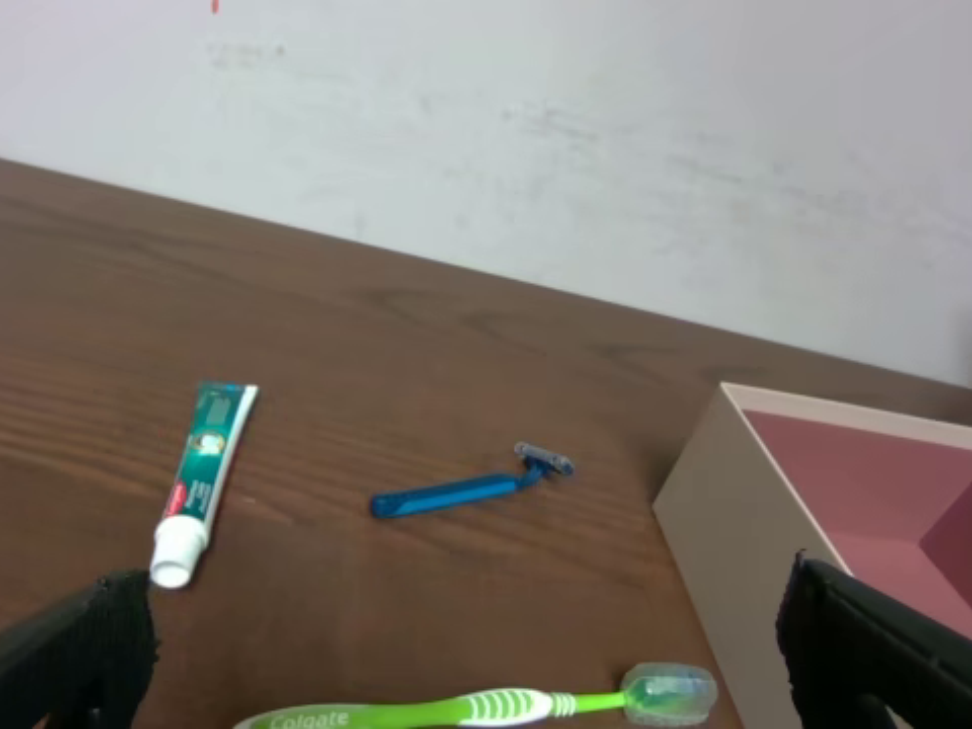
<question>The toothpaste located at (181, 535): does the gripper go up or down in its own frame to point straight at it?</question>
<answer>Down.</answer>
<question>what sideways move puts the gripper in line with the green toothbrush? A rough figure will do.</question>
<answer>Right: 9 cm.</answer>
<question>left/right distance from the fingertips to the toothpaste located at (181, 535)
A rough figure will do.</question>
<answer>Left: 11 cm.</answer>
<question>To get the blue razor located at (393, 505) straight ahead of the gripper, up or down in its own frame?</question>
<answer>Down.</answer>
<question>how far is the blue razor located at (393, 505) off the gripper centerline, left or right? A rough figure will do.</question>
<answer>Left: 3 cm.</answer>
